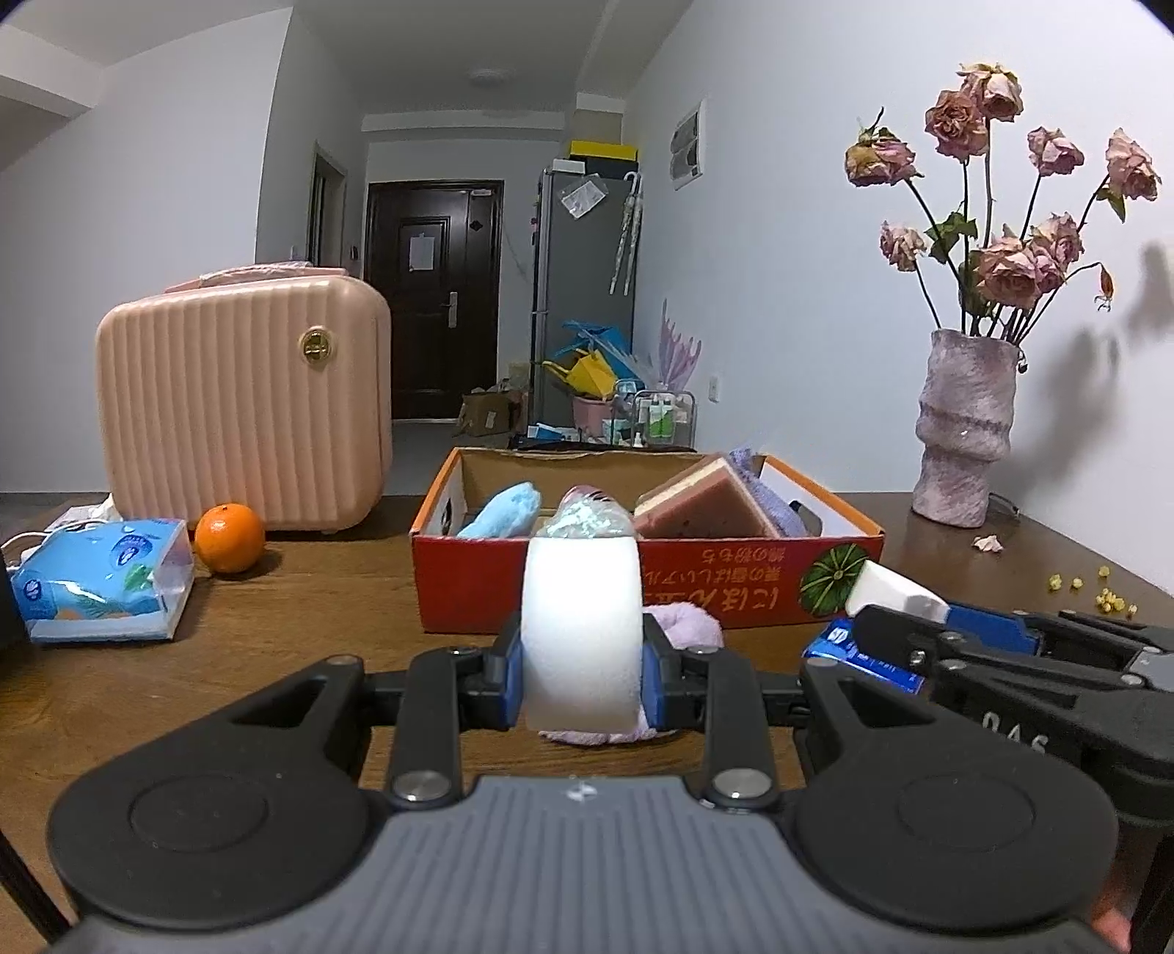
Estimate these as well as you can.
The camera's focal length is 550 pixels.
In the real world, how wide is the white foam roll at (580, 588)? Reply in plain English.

The real width of the white foam roll at (580, 588) is roughly 2.9 centimeters.

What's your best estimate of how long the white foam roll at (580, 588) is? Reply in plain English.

The maximum extent of the white foam roll at (580, 588) is roughly 5.0 centimeters.

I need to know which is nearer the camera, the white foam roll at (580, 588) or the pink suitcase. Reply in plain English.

Between the white foam roll at (580, 588) and the pink suitcase, the lens is nearest to the white foam roll.

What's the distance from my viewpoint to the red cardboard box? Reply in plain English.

The distance between the lens and the red cardboard box is 35.2 centimeters.

